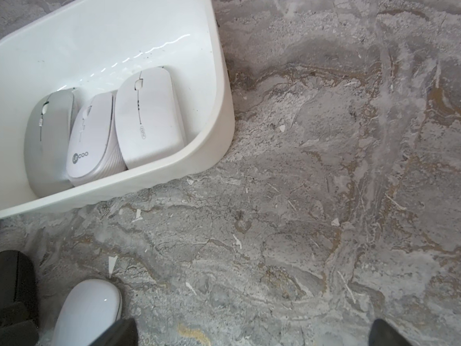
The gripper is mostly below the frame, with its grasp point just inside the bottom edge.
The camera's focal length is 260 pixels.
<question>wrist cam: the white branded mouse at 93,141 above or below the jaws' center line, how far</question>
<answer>Up: 1.1 centimetres</answer>
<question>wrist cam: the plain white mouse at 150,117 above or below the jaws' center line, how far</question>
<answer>Up: 3.1 centimetres</answer>
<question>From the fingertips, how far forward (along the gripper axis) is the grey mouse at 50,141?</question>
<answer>Approx. 19.5 centimetres</answer>
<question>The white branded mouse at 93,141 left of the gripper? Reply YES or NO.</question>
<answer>YES</answer>
